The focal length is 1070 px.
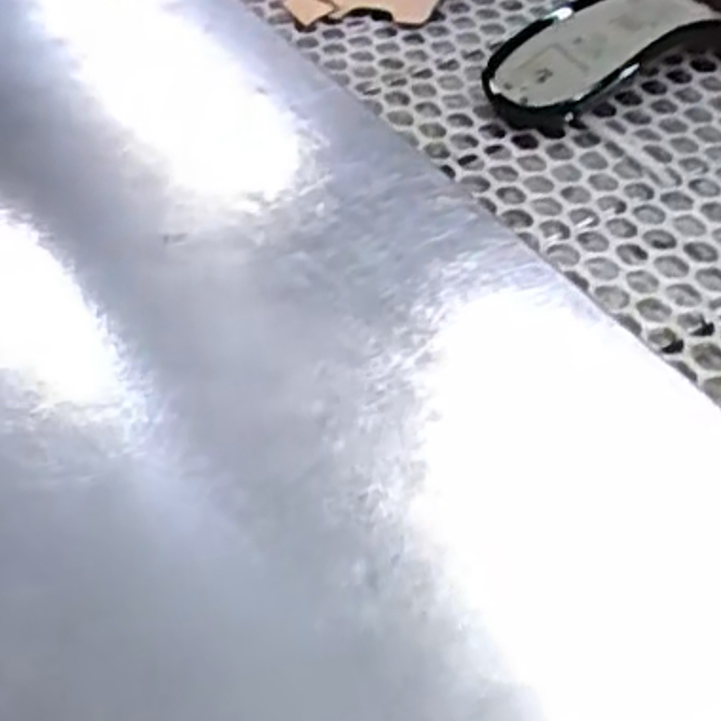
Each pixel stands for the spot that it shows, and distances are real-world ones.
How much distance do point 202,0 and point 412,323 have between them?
25.6cm

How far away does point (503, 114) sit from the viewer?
0.465 metres

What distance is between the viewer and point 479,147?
0.456 metres

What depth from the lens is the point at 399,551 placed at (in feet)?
0.967

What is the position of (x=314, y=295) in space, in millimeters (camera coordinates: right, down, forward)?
(-16, -22, 366)

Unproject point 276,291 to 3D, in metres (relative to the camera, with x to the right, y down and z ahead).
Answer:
(-0.029, -0.024, 0.371)

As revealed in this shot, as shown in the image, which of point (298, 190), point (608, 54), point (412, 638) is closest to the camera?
point (412, 638)

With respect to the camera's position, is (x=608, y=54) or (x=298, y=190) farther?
(x=608, y=54)

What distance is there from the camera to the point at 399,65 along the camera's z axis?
1.638ft

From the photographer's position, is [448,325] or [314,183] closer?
[448,325]

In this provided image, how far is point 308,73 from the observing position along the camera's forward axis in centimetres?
47.4

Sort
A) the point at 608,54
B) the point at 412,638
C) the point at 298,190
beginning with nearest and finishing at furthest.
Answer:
the point at 412,638 < the point at 298,190 < the point at 608,54

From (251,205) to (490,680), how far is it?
21.1 centimetres

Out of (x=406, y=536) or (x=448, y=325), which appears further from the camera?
(x=448, y=325)

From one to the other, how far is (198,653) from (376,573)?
5.1cm

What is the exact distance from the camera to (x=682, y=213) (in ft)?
1.367

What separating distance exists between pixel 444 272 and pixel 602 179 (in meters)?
0.108

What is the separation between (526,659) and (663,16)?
1.028 feet

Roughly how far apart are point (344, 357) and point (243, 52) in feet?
0.635

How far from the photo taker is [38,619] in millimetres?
286

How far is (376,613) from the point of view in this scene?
282mm

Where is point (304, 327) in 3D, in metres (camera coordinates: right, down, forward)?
(-0.019, -0.011, 0.356)

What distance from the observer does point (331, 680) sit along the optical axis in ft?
0.883
